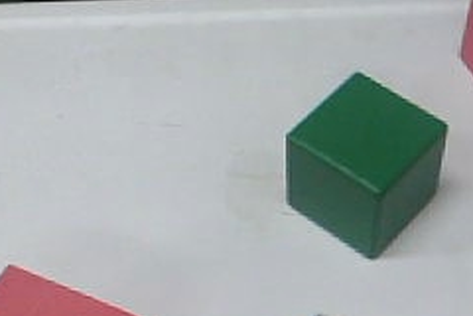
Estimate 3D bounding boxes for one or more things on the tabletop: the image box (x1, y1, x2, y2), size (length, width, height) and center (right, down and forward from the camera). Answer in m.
1. green cube: [286, 73, 447, 259]; [0.052, 0.050, 0.050]; [0.055, 0.008, 0.410] m

